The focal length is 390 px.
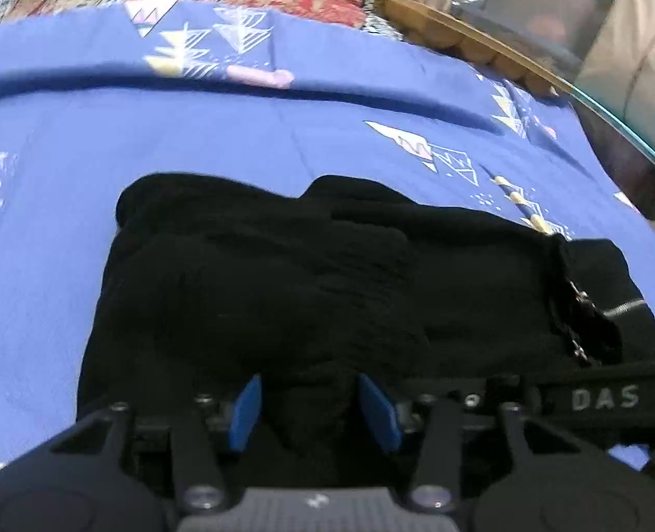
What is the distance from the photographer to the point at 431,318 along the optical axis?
0.747ft

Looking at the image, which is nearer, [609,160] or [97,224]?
[97,224]

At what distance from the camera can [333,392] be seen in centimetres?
14.9

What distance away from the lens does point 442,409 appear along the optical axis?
90 millimetres

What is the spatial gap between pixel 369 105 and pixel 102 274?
0.450 metres

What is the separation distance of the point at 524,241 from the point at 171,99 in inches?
16.37

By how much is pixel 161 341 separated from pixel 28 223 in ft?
0.559

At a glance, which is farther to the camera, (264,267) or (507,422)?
(264,267)

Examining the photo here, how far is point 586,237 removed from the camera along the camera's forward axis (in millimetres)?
434

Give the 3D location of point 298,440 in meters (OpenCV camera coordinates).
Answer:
(-0.011, 0.067, 0.138)

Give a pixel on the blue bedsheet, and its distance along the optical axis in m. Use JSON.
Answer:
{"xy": [8, 298], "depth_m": 0.170}

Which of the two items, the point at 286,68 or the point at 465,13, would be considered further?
the point at 465,13

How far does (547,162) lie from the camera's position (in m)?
0.605

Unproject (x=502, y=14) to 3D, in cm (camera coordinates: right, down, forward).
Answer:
(63.0, -91.2, 106.9)

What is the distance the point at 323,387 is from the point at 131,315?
3.46 inches

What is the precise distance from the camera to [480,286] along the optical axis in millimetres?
260

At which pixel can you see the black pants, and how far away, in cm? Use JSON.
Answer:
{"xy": [287, 278], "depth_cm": 17.1}

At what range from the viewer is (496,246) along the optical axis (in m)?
0.298

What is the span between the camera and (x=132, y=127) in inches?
13.37
